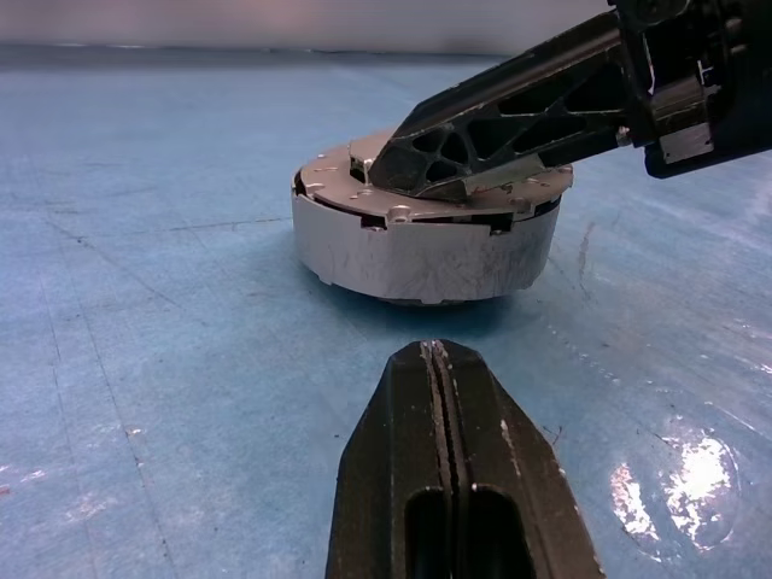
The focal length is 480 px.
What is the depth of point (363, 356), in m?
0.140
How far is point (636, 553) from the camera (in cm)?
9.9
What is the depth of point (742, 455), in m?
0.125
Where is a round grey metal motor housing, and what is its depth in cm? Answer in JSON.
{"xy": [381, 244], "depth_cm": 13.3}
